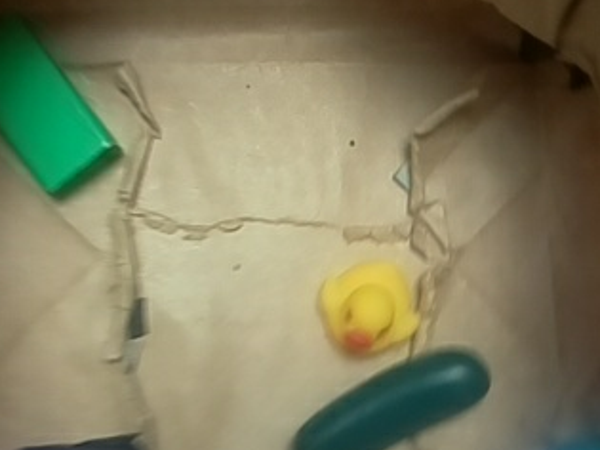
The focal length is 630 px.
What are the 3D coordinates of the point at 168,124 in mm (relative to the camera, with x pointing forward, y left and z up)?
(239, 50, 38)

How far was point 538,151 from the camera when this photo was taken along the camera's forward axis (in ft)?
0.792

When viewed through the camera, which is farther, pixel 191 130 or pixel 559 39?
pixel 191 130

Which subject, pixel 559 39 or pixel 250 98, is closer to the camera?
pixel 559 39

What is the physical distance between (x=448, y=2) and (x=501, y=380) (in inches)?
5.59

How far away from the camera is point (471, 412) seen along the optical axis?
0.225m

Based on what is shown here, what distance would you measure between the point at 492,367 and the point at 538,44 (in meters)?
0.119

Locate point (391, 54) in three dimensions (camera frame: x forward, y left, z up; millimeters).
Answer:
(247, -35, 66)

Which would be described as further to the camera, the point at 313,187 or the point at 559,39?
the point at 313,187

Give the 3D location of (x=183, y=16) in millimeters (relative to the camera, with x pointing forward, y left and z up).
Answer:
(241, 44, 79)

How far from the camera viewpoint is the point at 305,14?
0.244 m

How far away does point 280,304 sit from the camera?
0.760 feet

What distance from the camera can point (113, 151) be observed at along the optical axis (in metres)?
0.226

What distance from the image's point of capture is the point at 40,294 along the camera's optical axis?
224 mm

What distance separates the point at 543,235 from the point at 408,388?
0.082 m

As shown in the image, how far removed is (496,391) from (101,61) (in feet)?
0.631

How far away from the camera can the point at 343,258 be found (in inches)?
9.30

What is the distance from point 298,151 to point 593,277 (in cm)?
11.6

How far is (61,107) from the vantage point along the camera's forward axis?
0.723 feet

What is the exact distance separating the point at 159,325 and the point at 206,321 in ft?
0.057

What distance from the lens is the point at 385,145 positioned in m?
0.244
